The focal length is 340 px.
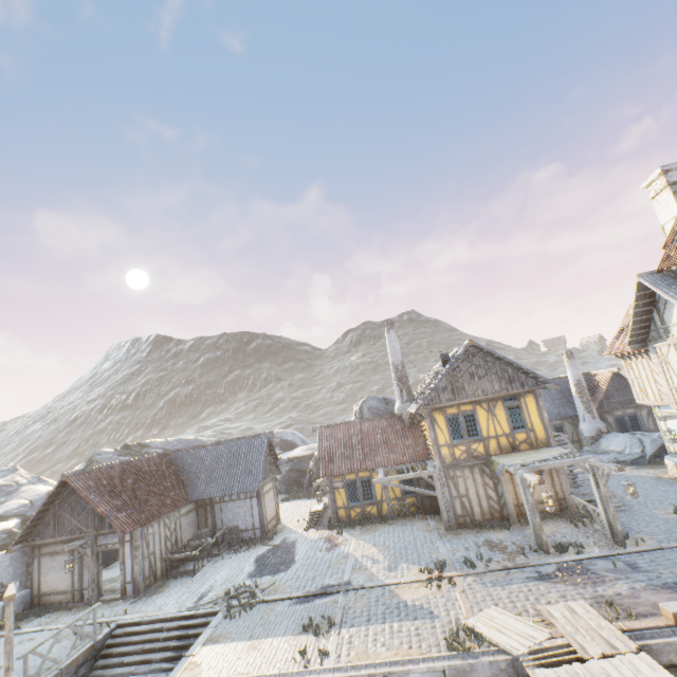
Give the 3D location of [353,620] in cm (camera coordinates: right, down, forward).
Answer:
(50, 911, 1094)

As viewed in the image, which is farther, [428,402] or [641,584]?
[428,402]

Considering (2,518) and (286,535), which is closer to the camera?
(286,535)

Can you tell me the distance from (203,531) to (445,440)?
584 inches

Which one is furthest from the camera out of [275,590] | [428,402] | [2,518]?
[2,518]

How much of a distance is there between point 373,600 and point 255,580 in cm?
521

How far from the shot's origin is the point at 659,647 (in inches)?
310

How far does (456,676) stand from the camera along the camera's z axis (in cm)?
829

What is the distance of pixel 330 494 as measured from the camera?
2053 centimetres

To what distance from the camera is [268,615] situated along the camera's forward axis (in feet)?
40.0

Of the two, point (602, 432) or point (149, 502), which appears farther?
point (602, 432)

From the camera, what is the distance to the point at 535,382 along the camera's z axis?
17156 millimetres

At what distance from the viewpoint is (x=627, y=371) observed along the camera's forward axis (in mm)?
19719

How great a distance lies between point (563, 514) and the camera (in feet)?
51.9

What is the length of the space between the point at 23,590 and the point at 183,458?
9.08 m

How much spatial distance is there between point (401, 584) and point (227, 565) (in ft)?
31.7

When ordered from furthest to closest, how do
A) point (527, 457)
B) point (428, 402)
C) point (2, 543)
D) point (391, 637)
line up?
point (2, 543), point (428, 402), point (527, 457), point (391, 637)

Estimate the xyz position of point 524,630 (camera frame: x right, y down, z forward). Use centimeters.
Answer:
(485, 763, 884)

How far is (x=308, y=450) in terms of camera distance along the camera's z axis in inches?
1583

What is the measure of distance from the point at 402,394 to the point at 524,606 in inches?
527

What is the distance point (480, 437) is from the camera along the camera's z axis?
17.2 metres

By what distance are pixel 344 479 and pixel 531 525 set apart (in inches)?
405

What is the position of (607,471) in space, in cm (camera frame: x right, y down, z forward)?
(994, 490, 1250)
